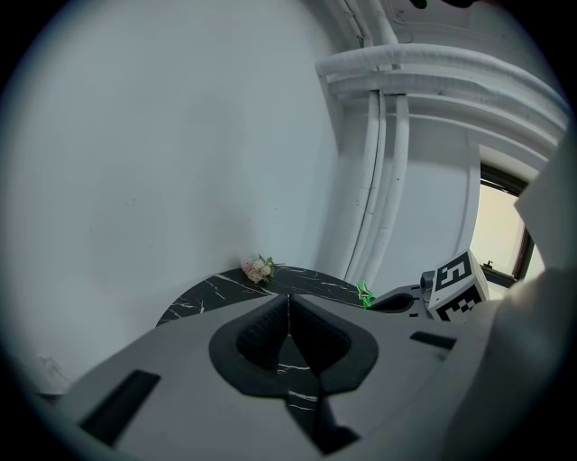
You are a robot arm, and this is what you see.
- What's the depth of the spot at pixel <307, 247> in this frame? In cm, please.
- About 110.1 centimeters.
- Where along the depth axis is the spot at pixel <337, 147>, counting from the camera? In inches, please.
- About 42.7 inches.
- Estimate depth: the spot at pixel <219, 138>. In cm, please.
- About 40.0 centimeters.
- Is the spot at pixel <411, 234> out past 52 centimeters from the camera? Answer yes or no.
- Yes.
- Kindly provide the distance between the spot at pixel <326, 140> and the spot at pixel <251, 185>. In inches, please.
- About 30.1 inches.
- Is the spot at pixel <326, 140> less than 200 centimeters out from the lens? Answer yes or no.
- Yes.
